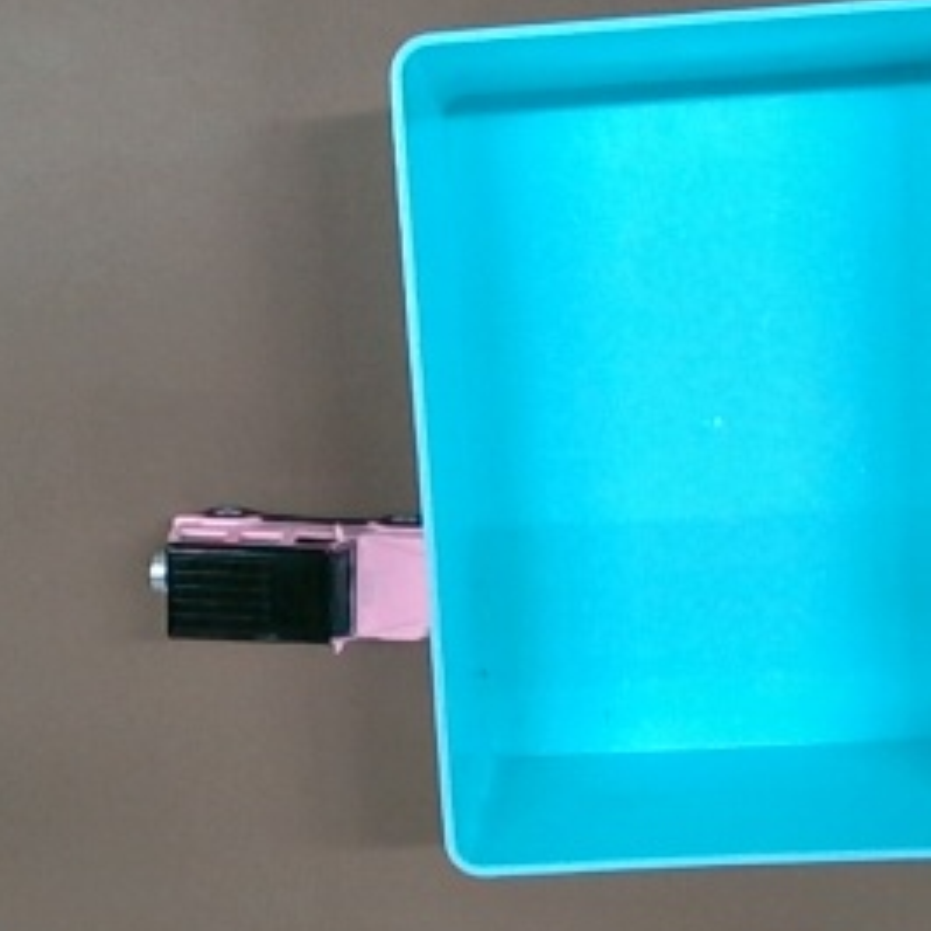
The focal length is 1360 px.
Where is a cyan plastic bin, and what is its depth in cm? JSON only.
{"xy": [747, 260], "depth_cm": 59.8}
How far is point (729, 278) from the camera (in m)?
0.600
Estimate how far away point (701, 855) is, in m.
0.537
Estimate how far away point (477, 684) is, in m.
0.612
